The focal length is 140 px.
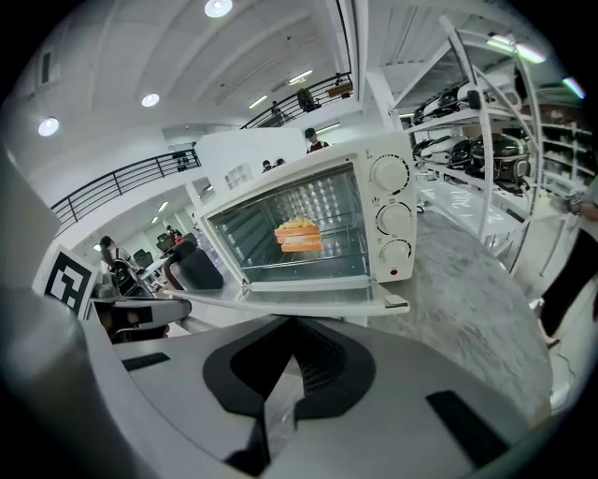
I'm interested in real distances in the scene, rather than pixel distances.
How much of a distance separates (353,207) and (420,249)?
22.3cm

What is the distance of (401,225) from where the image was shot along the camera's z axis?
168mm

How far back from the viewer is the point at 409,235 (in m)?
0.18

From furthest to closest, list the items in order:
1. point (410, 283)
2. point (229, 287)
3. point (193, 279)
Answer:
point (229, 287)
point (193, 279)
point (410, 283)

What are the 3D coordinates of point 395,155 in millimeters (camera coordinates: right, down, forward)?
(125, -106, 133)

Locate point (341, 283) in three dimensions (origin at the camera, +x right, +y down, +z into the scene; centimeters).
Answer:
(9.6, 8.4, 26.8)

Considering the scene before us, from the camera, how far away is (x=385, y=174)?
14.4 cm

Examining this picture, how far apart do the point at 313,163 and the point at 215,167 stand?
16.989 feet

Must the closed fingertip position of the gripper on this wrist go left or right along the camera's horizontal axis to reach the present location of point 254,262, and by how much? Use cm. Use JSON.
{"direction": "left", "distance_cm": 11.3}

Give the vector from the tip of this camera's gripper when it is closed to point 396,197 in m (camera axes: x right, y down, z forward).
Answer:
(0.145, -0.112, 0.052)

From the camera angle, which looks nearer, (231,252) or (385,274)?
(385,274)

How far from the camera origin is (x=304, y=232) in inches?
11.39

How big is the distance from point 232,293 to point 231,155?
4.56 meters

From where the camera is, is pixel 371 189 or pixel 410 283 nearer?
pixel 371 189

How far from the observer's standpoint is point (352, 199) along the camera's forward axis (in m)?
0.39

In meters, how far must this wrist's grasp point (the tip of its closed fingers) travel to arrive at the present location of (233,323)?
0.30

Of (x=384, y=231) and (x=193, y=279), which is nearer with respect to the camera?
(x=384, y=231)

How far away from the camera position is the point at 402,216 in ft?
0.54

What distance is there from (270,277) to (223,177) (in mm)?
4829

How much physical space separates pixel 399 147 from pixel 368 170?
1.96 inches

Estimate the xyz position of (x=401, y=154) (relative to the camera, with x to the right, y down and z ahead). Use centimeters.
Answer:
(13.2, -10.7, 13.0)

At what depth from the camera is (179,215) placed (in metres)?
4.48

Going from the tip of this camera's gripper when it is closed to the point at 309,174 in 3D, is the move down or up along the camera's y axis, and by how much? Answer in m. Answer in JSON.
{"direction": "up", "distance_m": 0.149}

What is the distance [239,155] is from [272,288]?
446.9 centimetres

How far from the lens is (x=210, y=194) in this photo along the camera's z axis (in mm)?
4737

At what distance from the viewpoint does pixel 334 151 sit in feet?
0.51

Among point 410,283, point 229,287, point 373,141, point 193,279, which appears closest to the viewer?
point 373,141
